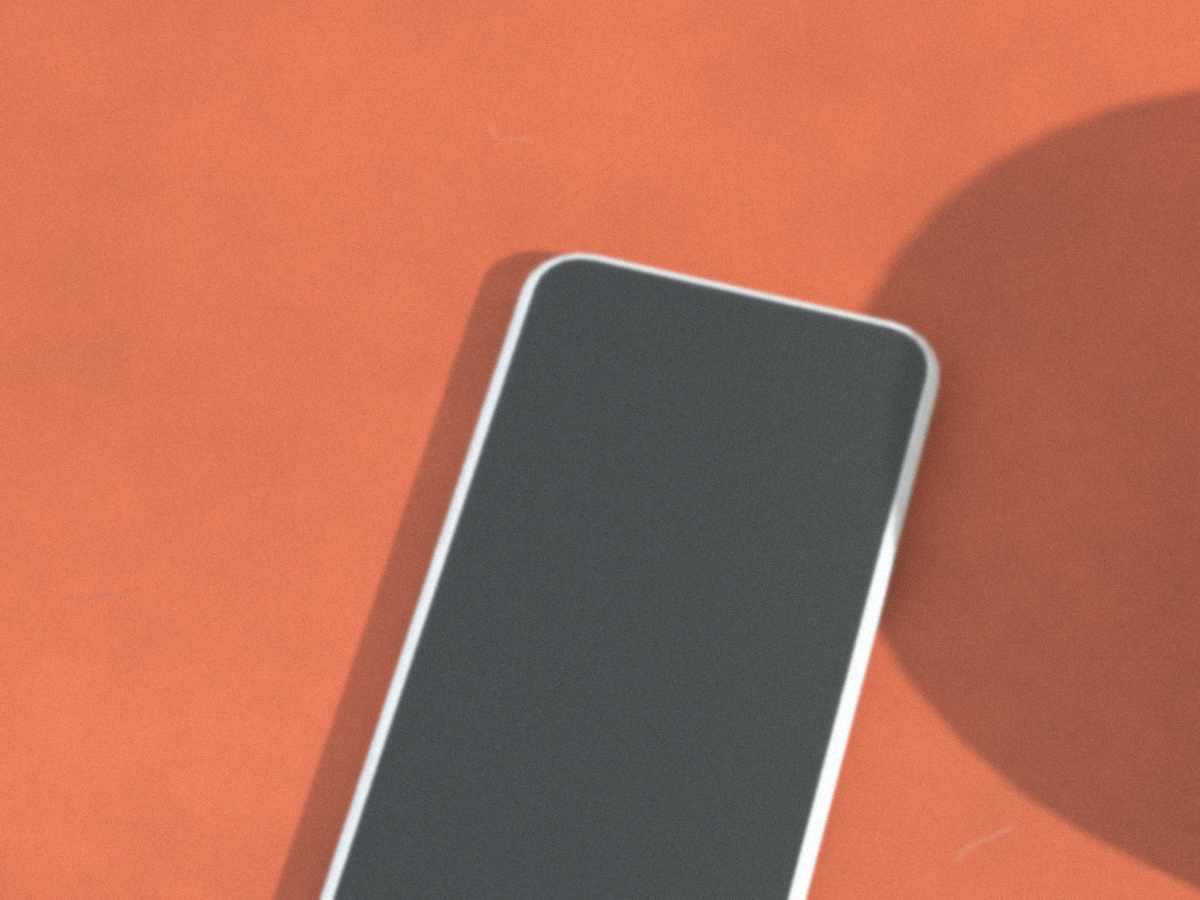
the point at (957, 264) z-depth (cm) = 73.8
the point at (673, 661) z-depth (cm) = 68.5
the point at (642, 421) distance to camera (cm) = 70.9
